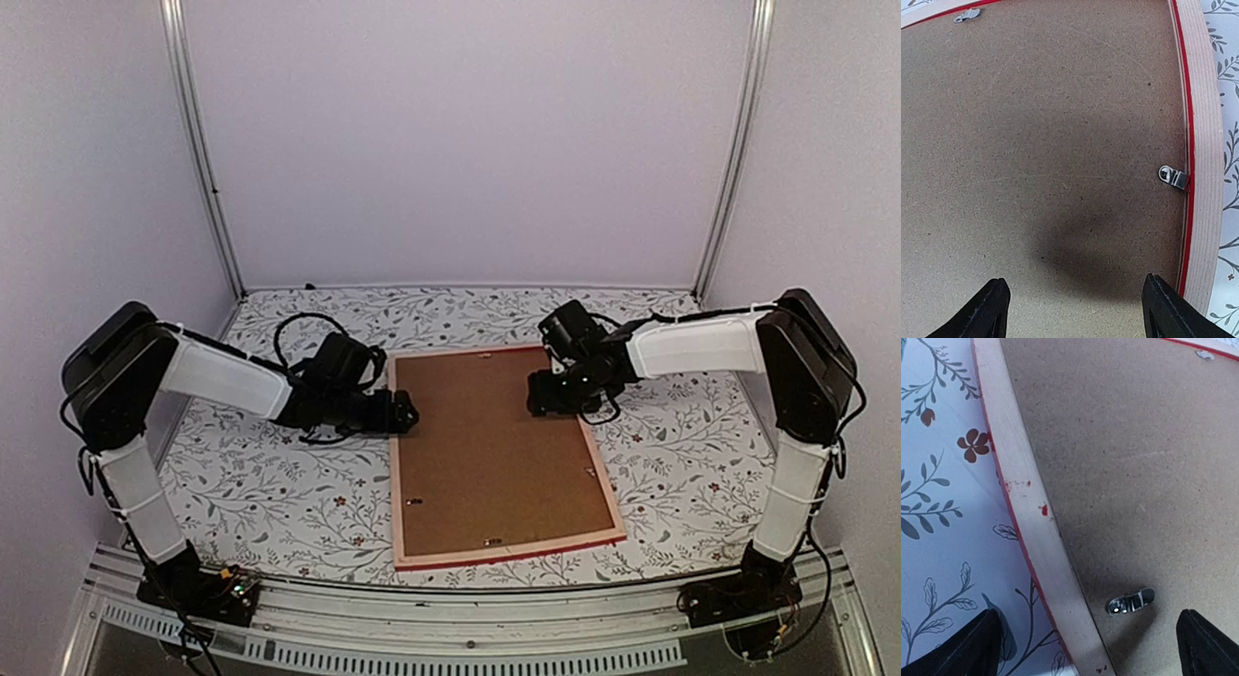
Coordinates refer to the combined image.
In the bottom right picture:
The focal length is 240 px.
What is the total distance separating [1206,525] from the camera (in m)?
0.126

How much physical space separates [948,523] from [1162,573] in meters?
0.107

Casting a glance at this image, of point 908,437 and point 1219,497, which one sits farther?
point 1219,497

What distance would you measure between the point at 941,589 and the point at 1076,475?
0.268ft

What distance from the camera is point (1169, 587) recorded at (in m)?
0.114

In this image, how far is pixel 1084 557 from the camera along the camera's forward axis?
105 mm

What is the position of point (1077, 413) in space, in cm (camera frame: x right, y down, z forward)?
(0.3, -4.6, 11.2)

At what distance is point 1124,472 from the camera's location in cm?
11.5

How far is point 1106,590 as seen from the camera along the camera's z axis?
105 mm

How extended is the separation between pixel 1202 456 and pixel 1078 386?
0.088m

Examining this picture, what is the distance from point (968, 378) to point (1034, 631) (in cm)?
13.7

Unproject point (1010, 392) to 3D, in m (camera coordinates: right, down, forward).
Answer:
(-0.027, -0.051, 0.098)

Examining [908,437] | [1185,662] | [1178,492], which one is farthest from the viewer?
[1178,492]

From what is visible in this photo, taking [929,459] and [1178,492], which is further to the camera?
[1178,492]

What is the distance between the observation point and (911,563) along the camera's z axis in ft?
0.303

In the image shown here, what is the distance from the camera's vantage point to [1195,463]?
13.1 centimetres

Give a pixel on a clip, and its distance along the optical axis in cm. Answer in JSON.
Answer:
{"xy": [1131, 600], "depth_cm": 10.6}

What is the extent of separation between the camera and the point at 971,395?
112 mm
